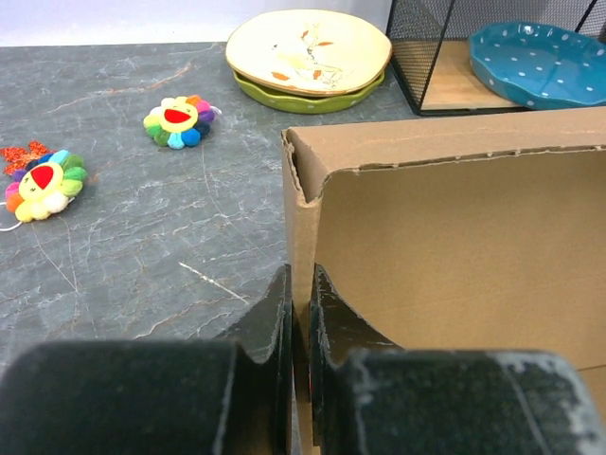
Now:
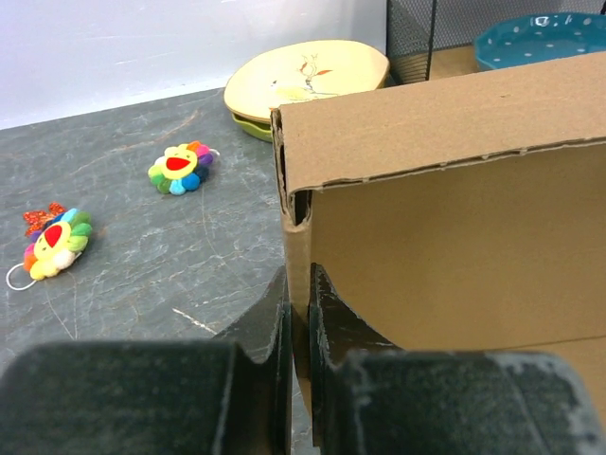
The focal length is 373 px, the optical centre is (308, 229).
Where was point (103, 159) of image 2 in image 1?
[87, 100]
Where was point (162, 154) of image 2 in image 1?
[158, 105]
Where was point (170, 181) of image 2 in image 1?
[169, 134]
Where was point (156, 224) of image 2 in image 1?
[154, 176]
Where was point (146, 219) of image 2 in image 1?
[142, 170]
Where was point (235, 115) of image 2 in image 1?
[237, 73]
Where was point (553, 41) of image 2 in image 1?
[535, 50]
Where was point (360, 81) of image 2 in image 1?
[362, 60]
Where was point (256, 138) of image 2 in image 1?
[255, 101]
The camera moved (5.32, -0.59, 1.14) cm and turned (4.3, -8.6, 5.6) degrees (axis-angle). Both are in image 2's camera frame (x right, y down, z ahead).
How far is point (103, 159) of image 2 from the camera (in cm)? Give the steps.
In image 1: (87, 100)
Lens distortion: small
Corrected for the turn = (87, 100) rotated by (-4.3, 8.6, -5.6) degrees = (151, 156)
Disparity in x = 151 - 103 = 48 px
Pixels from centre = 151 - 308 = -157 px
Depth = (focal length · move right - pixels from centre · move ahead) / disparity = (373 · 5.32 - (-157) · 1.14) / 48 = (1984.36 - (-178.98)) / 48 = 2163.34 / 48 = 45.1 cm
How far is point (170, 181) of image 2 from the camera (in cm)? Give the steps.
In image 1: (169, 134)
Lens distortion: small
Corrected for the turn = (169, 134) rotated by (-4.3, 8.6, -5.6) degrees = (225, 177)
Disparity in x = 225 - 170 = 55 px
Pixels from centre = 225 - 308 = -83 px
Depth = (focal length · move right - pixels from centre · move ahead) / disparity = (373 · 5.32 - (-83) · 1.14) / 55 = (1984.36 - (-94.62)) / 55 = 2078.98 / 55 = 37.8 cm
